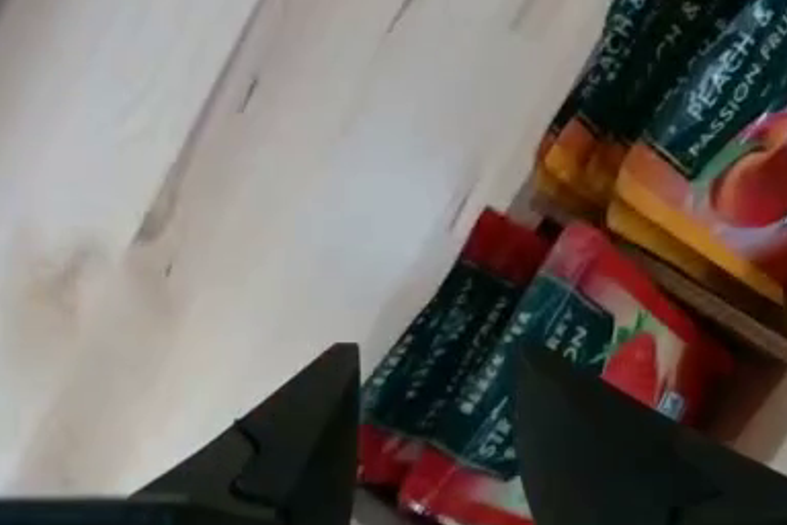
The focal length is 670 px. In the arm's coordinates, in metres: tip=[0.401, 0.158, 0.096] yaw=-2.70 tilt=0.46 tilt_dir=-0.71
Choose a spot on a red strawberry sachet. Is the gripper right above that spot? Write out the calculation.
Red strawberry sachet: pixel (443, 345)
Where the gripper would land: (456, 358)
Gap right in the image ≈ -0.003 m
Gap up in the image ≈ 0.003 m
Image right, in the arm's axes = (cos(yaw), sin(yaw)) = (cos(-2.70), sin(-2.70)) = (-0.904, -0.427)
Image up, in the arm's axes = (-sin(yaw), cos(yaw)) = (0.427, -0.904)
Move = gap right * image right + gap up * image up = -0.003 * (-0.904, -0.427) + 0.003 * (0.427, -0.904) = (0.004, -0.001) m
New position = tip + move = (0.401, 0.158) + (0.004, -0.001) = (0.405, 0.157) m
Distance to move = sqrt(0.004^2 + (-0.001)^2) = 0.004 m
Lined up (within 0.02 m)? 0.004 < 0.02, so yes
